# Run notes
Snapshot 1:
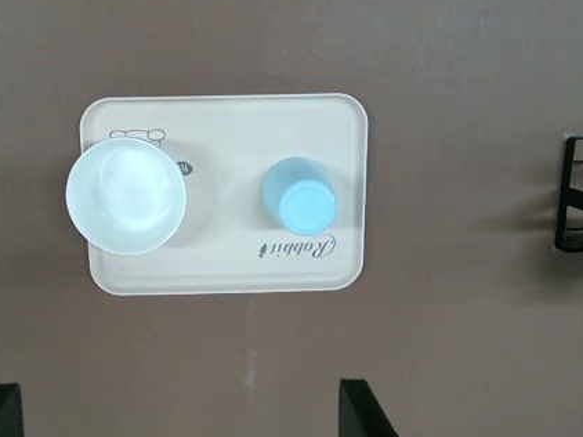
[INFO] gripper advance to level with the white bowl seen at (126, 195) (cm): 41.3
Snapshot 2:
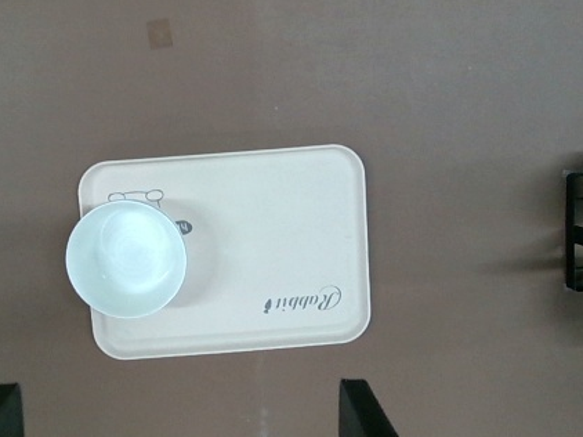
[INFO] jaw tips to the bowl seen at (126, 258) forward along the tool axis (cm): 40.3
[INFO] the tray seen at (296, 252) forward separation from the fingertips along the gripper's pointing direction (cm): 41.9
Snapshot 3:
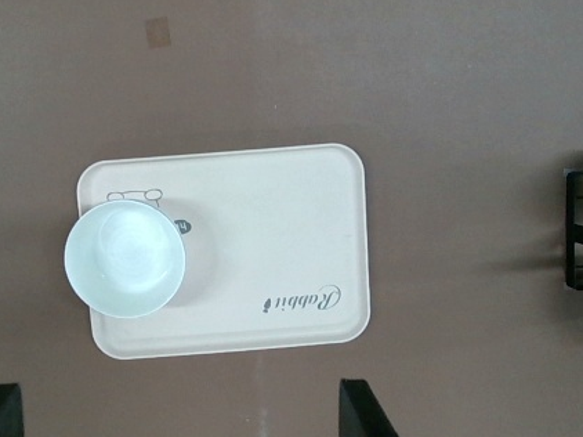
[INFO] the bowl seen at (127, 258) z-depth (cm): 56.8
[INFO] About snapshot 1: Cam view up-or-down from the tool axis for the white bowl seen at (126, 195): up
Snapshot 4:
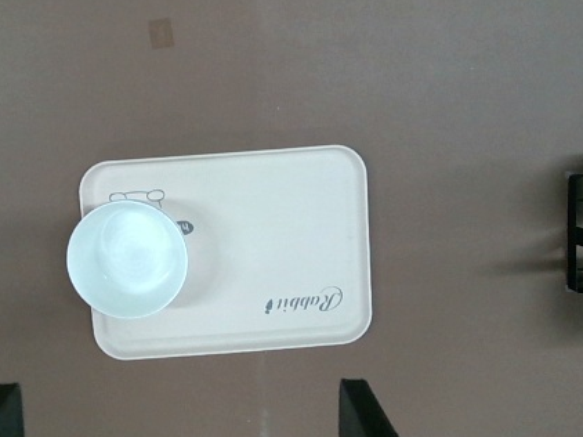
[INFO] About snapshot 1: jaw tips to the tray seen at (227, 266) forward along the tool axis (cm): 43.9
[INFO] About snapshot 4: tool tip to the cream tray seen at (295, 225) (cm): 42.8
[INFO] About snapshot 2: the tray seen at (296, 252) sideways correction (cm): right: 9.6
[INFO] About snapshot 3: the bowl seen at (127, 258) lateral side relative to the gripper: left
